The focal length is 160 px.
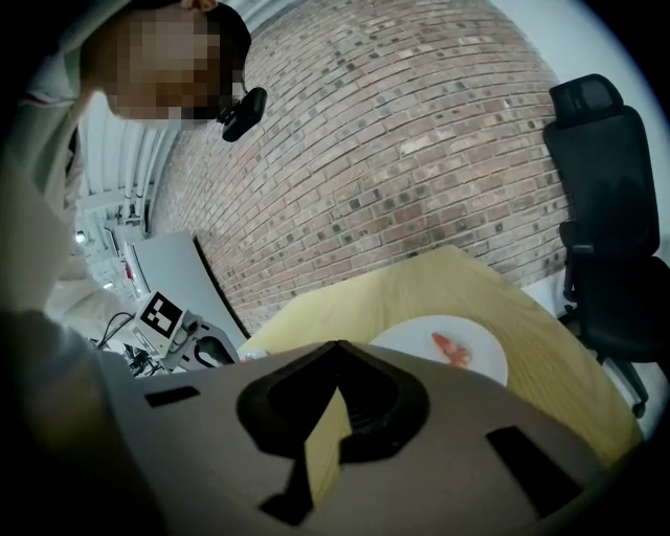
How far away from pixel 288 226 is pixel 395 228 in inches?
20.46

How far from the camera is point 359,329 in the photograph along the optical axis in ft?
0.826

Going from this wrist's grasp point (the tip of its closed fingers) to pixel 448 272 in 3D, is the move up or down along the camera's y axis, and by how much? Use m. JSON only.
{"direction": "up", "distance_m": 0.031}

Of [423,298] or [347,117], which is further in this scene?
[347,117]

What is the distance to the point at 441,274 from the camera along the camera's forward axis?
0.285 meters

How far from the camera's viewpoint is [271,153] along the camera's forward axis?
0.670m

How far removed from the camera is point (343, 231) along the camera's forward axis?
2.282ft

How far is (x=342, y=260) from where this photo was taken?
744mm

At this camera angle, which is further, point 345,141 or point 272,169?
point 272,169

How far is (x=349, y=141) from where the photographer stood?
552 mm

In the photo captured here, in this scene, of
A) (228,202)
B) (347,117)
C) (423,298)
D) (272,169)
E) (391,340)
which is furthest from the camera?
(228,202)

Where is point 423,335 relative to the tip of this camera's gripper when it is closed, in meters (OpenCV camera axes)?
(0.111, 0.036, 0.059)

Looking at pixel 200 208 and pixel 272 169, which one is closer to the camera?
pixel 272 169

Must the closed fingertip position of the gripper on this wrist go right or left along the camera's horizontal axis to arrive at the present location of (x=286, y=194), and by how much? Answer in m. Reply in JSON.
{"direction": "left", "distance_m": 0.246}

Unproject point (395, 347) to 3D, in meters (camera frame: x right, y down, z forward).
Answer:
(0.070, 0.104, 0.171)

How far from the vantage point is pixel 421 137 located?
460mm

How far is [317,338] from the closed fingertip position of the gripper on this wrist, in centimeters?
19.5

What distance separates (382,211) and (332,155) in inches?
12.74

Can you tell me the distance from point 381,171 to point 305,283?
0.671 m

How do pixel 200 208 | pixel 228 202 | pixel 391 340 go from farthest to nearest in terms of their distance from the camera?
pixel 200 208, pixel 228 202, pixel 391 340

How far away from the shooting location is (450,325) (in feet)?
0.502

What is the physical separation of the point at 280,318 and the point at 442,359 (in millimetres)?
458

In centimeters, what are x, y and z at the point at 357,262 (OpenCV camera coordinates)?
(9.3, 0.3, 72.2)

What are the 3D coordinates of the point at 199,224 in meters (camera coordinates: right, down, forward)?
(-1.175, -0.316, 1.066)

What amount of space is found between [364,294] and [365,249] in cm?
34.7

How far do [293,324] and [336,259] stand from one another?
42.2 cm

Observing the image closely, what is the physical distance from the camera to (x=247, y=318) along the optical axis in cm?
122.4
